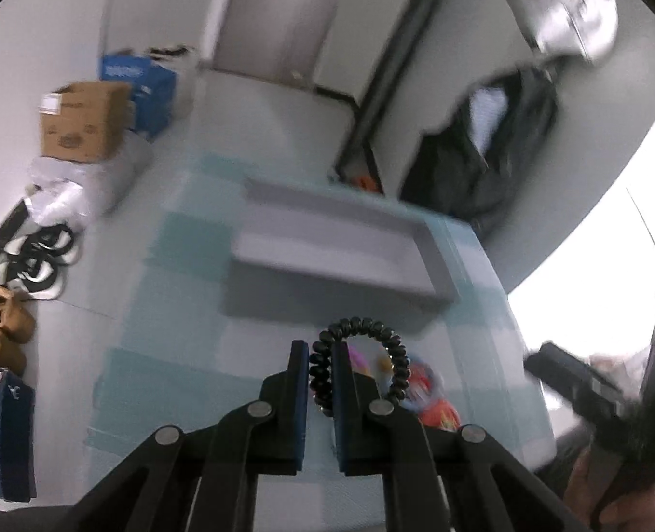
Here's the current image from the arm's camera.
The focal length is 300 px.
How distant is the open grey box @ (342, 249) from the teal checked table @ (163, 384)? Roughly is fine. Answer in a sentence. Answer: The distance of the teal checked table @ (163, 384) from the open grey box @ (342, 249) is about 21 centimeters.
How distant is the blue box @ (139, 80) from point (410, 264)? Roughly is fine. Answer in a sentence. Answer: The distance of point (410, 264) from the blue box @ (139, 80) is about 115 centimeters.
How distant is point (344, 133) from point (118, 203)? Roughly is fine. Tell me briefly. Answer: The distance of point (118, 203) from point (344, 133) is about 135 centimeters.
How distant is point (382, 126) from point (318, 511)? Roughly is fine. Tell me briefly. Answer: The distance of point (318, 511) from point (382, 126) is about 155 centimeters.
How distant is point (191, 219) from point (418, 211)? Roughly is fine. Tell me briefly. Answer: The distance of point (418, 211) from point (191, 219) is about 33 centimeters.
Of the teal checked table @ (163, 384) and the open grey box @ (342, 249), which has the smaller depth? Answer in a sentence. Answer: Between the open grey box @ (342, 249) and the teal checked table @ (163, 384), the nearer to the camera turns out to be the teal checked table.
